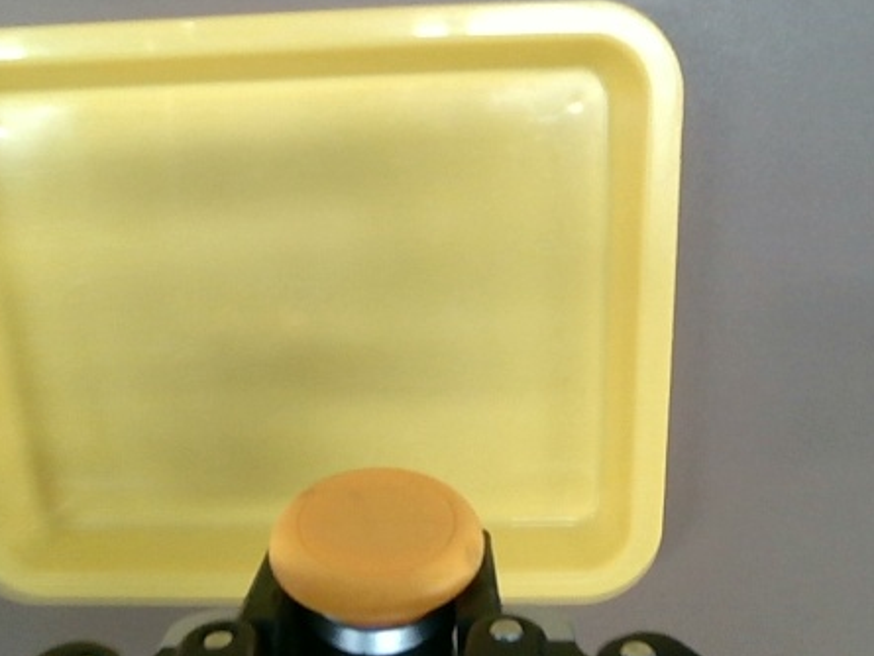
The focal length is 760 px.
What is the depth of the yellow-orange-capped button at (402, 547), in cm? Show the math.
Real size ≈ 3.7 cm
Opposite edges: (270, 547), (482, 547)
Apparent size = 482 - 270 = 212 px
Distance = focal length × real size / apparent size = 760 × 3.7 / 212 = 13.3 cm
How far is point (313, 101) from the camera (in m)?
0.320
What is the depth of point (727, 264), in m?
0.329
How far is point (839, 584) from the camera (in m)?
0.368
